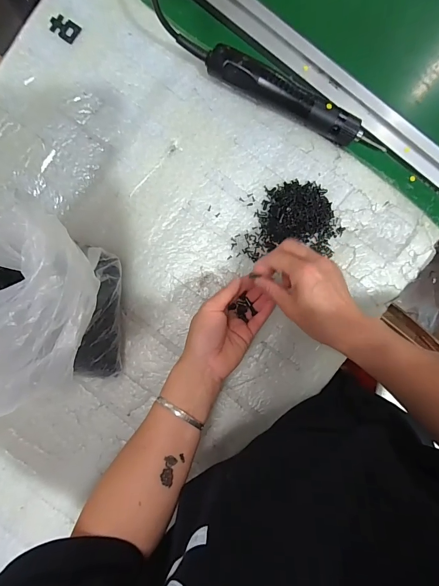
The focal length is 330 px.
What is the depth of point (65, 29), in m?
0.434
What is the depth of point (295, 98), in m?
0.387
